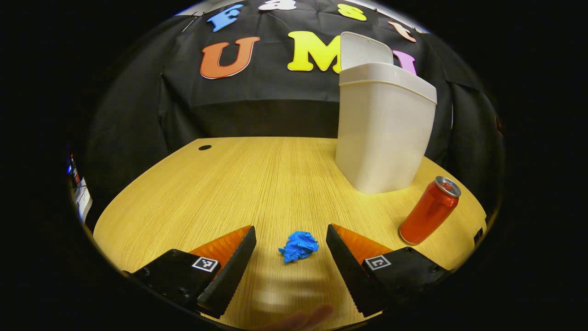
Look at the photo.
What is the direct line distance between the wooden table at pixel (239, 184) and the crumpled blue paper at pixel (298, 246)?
About 18.8 cm
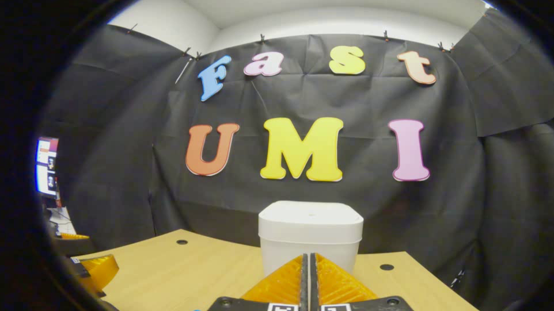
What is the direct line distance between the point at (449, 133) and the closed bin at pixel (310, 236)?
About 78.5 cm
